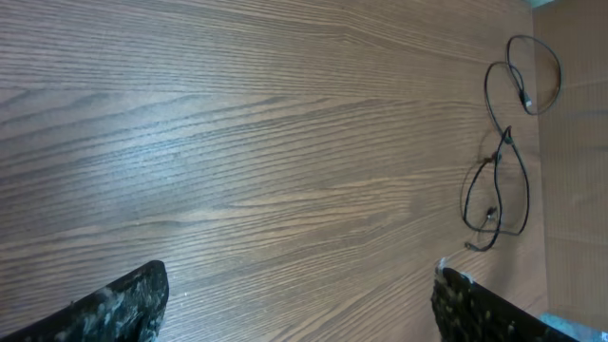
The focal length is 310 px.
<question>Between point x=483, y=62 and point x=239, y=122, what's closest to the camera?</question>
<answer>point x=239, y=122</answer>
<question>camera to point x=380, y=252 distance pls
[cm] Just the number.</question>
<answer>47.2</answer>
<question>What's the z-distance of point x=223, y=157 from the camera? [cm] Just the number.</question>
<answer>33.8</answer>
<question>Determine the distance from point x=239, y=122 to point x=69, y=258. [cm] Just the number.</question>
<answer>20.3</answer>
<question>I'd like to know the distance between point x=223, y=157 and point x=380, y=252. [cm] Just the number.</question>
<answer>28.1</answer>
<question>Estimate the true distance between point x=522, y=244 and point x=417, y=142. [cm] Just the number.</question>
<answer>46.3</answer>
